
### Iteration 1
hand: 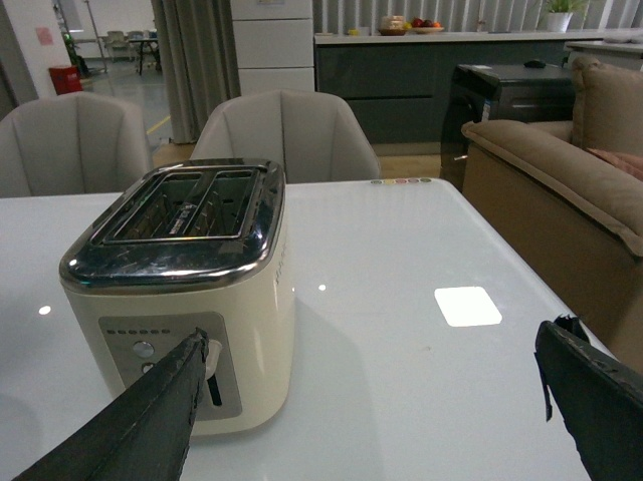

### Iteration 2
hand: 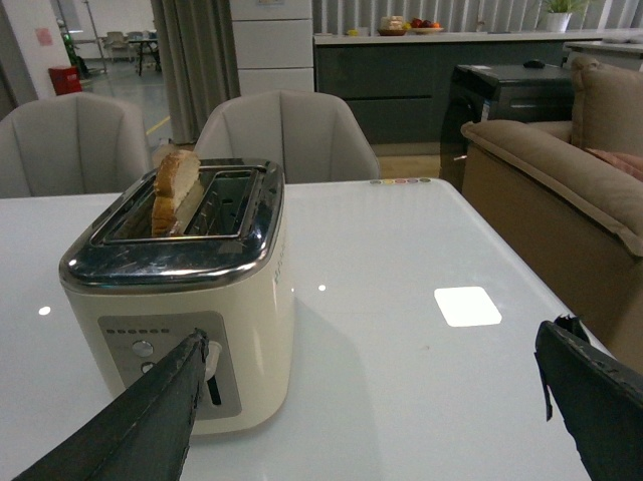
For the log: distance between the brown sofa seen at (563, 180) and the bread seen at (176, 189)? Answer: Around 117.3 cm.
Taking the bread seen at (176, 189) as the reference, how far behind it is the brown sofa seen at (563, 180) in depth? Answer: Around 82.4 cm.
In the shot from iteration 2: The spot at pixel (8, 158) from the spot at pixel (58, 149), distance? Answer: Around 11.3 cm.
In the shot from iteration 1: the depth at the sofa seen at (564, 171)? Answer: Around 117.2 cm.
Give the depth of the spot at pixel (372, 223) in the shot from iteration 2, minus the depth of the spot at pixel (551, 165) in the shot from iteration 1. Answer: -51.0 cm.
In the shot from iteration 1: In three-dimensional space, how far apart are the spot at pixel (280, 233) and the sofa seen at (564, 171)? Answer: Around 114.9 cm.
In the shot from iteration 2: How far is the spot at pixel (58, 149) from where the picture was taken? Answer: Around 102.2 cm.
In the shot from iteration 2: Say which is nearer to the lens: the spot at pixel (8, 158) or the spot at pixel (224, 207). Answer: The spot at pixel (224, 207).
